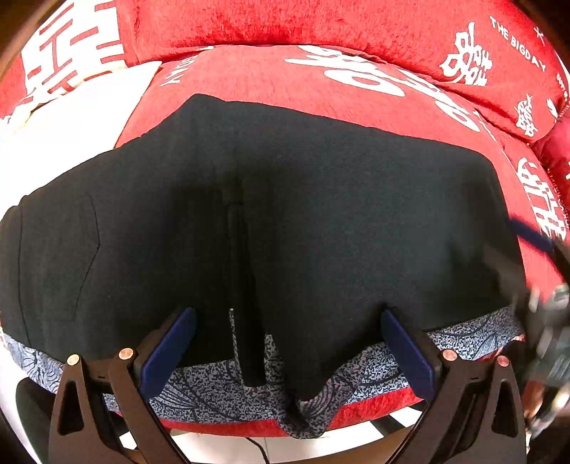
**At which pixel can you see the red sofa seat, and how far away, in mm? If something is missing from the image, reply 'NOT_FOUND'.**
(270, 86), 193 mm

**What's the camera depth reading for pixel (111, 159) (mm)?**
110 mm

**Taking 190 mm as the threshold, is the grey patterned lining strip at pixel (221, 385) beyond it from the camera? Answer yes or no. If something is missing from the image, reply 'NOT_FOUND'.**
no

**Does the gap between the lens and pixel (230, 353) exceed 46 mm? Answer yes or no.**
yes

